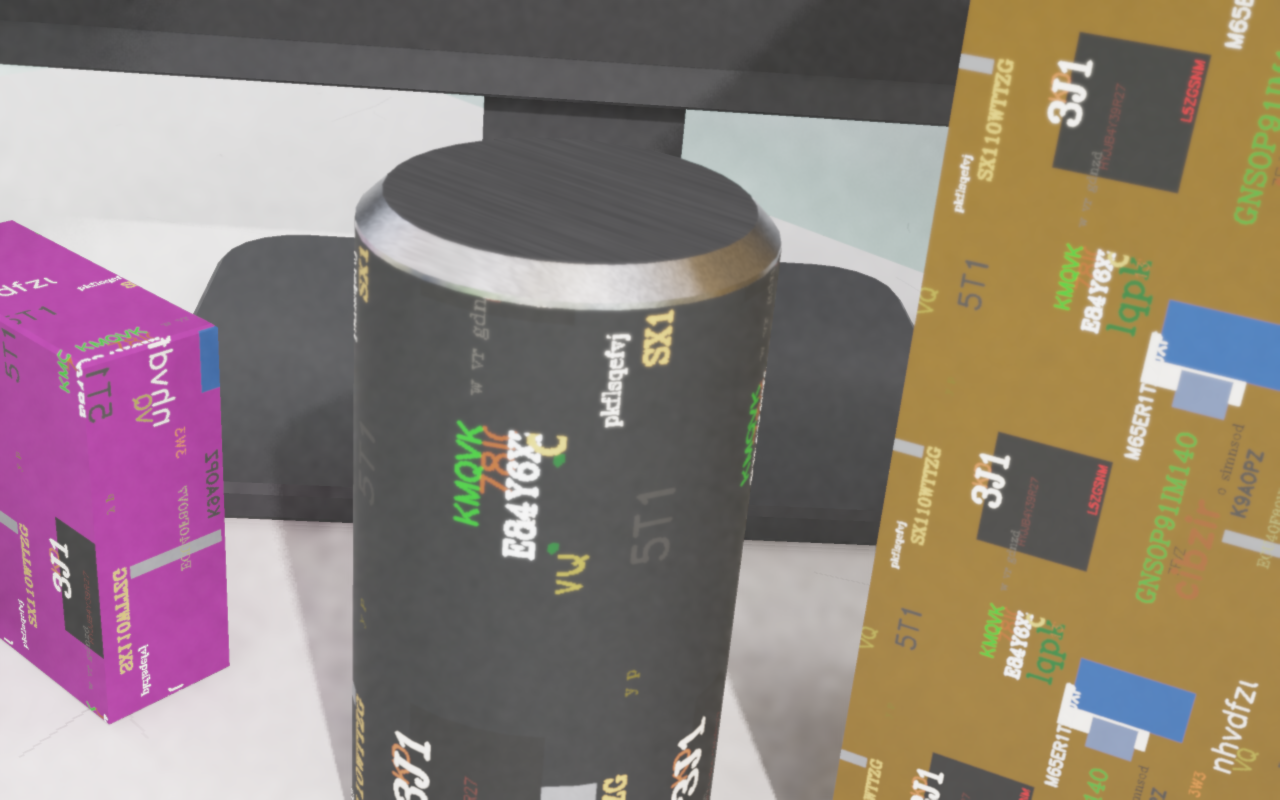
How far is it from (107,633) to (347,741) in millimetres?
50

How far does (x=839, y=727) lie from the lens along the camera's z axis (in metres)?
0.33

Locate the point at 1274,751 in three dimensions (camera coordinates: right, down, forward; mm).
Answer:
(94, 52, 239)

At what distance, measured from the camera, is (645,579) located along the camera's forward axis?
0.804ft

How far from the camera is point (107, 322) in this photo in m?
0.30

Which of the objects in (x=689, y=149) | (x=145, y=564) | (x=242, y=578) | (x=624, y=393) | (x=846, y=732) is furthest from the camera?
(x=689, y=149)

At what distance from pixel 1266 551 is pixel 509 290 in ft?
0.37

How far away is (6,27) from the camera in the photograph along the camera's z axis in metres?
0.41

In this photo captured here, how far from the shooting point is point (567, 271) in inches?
8.75

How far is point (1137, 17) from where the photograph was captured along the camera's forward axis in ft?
0.69

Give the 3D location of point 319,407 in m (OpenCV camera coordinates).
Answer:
(-0.084, 0.002, 0.421)

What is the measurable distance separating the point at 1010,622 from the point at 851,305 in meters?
0.27

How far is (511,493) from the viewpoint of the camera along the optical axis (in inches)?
9.23

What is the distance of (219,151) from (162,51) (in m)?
0.22

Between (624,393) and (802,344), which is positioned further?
(802,344)

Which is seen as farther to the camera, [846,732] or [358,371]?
[846,732]

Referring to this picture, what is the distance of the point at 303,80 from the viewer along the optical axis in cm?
42.1
